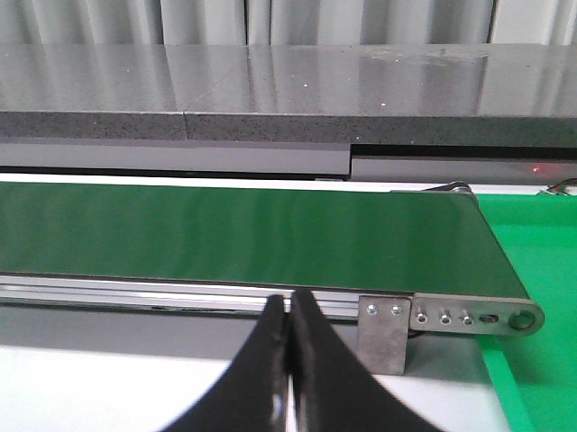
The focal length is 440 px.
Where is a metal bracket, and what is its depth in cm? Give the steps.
Location: (383, 315)
Edges: (358, 333), (407, 336)
Span in pixels = √((407 − 358)² + (336 − 333)²) = 49 px
Physical span ≈ 3.2 cm
Depth = focal length × physical span / span in pixels = 440 × 3.2 / 49 = 28.7 cm
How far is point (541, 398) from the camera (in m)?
0.286
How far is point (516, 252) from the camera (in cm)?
43.3
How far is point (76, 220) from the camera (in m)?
0.384
